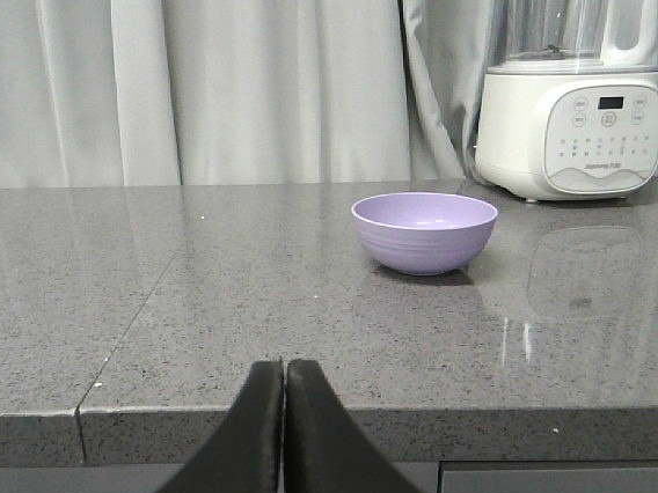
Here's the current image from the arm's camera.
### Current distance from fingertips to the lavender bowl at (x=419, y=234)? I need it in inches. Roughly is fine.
Distance is 15 in.

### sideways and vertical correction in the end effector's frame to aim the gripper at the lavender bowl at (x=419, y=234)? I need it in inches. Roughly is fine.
The gripper should go 5 in right and 3 in down.

